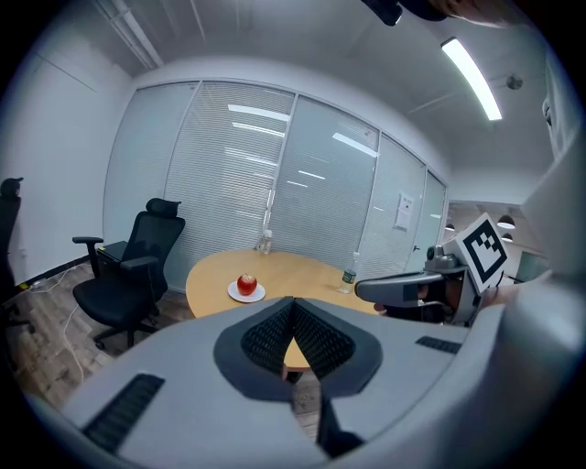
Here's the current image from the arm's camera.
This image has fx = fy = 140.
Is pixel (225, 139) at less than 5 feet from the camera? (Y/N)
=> Y
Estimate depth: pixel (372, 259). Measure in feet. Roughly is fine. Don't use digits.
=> five feet
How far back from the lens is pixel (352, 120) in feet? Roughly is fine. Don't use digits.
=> four feet
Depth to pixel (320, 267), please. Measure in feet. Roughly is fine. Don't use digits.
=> three feet
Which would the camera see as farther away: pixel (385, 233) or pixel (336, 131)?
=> pixel (385, 233)
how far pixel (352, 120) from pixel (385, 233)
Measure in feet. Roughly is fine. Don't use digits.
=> five feet
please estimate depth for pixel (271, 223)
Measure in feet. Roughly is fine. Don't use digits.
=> four feet
